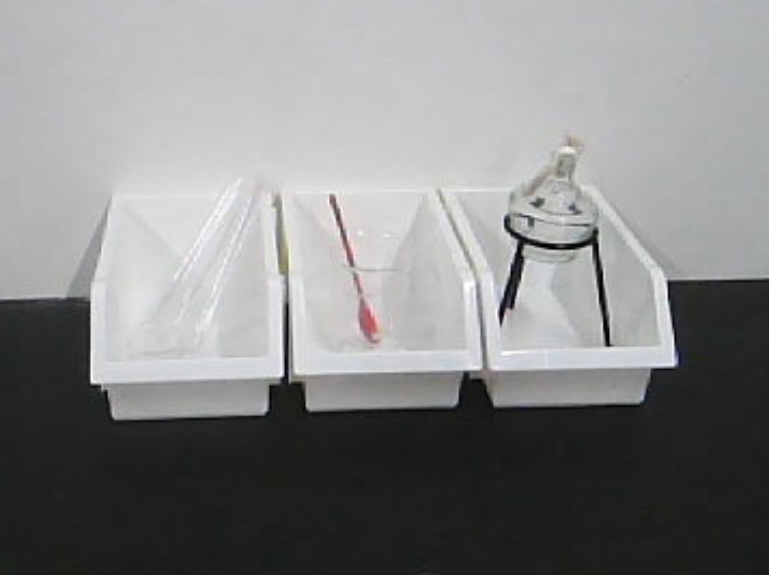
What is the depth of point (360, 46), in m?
0.982
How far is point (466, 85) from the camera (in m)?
0.997
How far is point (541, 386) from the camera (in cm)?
88.5
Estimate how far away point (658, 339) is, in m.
0.880
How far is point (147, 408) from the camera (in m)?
0.873
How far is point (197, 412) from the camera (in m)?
0.879
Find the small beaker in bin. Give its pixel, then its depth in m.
(371, 293), 0.994 m
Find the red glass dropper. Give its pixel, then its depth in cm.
(367, 315), 98.5 cm
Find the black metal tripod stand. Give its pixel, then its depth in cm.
(511, 287), 105.3 cm
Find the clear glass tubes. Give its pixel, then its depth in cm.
(197, 259), 103.0 cm
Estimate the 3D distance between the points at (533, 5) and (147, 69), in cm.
35.9
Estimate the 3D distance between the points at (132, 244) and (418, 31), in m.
0.341
